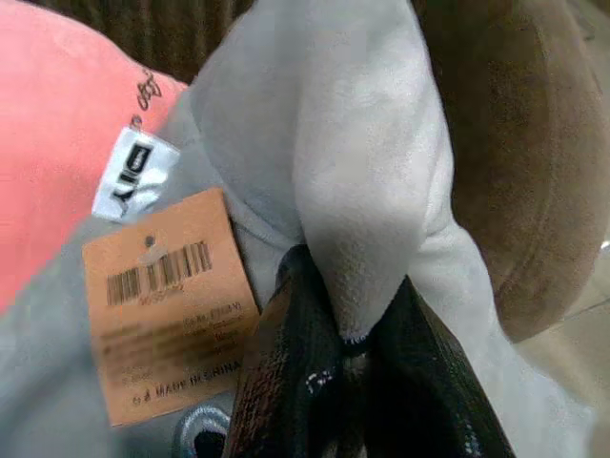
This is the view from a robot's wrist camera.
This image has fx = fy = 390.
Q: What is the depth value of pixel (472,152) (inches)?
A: 15.2 in
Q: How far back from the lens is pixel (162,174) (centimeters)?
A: 12.5 cm
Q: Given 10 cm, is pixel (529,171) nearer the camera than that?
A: No
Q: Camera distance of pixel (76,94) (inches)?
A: 14.9 in
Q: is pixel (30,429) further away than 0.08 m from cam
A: Yes
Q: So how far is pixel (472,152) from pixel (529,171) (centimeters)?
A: 5.5 cm
